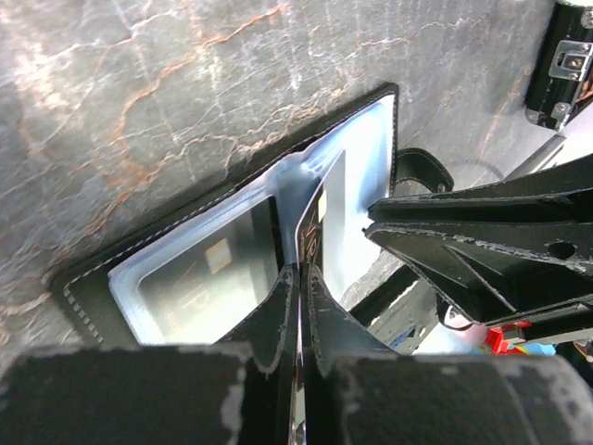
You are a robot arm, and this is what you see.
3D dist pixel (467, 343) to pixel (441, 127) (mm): 424
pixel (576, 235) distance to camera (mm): 155
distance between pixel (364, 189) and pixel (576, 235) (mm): 89
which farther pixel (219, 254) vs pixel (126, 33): pixel (219, 254)
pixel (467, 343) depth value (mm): 565
